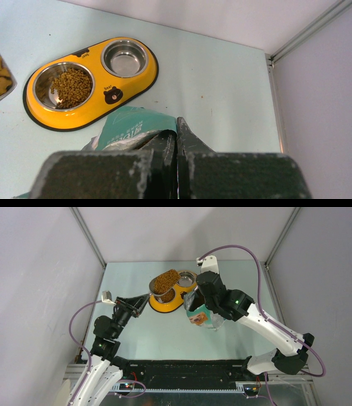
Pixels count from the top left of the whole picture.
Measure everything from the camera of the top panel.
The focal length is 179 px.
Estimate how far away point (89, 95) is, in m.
0.455
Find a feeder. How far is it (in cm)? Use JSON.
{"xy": [106, 96], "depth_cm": 46.4}
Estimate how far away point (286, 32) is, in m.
0.657
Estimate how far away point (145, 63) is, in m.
0.535
